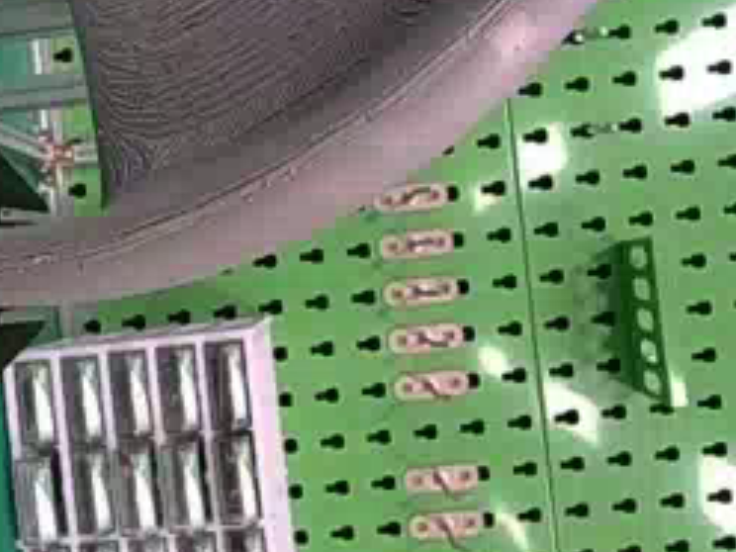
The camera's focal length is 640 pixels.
How much distance separates the camera from the surface at (523,259) in millimeters?
About 696 mm.
What's the camera's distance to the surface at (657,81) in millimeters?
Depth: 696 mm.
Who is nearer to the camera, the surface at (19,381) or the surface at (654,277)?
The surface at (19,381).
How far does the surface at (467,464) lie from the point of view of this shot in millimeters?
Close to 699 mm.
What's the z-distance of the surface at (298,508) from the camera in millimeters?
The camera is 687 mm from the surface at (298,508).
Need depth of the surface at (503,345) from the camera. Use millimeters.
Roughly 697 mm.
